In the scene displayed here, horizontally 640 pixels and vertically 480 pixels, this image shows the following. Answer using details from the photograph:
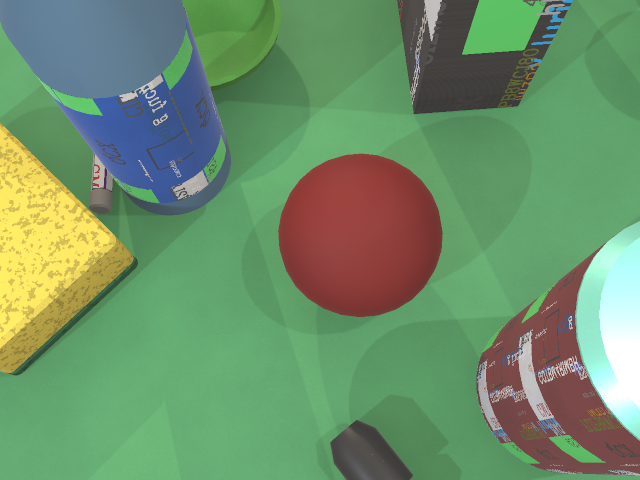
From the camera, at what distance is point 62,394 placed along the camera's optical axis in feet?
0.873

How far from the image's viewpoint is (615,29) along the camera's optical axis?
1.072 ft

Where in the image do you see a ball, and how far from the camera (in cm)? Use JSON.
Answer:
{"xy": [360, 235], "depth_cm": 22.0}

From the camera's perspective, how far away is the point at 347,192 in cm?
22.5

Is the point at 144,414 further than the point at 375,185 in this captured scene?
Yes

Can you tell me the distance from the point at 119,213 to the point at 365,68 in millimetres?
144

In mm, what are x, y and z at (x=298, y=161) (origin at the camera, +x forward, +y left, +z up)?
(303, 11, 39)

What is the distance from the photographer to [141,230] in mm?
292

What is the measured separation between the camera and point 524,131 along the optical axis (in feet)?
1.006

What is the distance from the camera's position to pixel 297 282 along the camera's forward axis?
242mm

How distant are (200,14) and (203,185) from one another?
0.108 meters

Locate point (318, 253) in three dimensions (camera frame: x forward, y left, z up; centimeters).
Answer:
(22.5, 0.1, -0.5)

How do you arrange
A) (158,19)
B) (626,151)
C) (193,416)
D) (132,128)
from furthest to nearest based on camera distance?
(626,151), (193,416), (132,128), (158,19)

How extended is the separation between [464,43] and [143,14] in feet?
0.451

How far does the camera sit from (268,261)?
0.285 m

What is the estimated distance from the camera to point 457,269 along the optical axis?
0.927ft

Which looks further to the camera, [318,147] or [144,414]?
[318,147]

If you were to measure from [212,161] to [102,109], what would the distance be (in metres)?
0.072
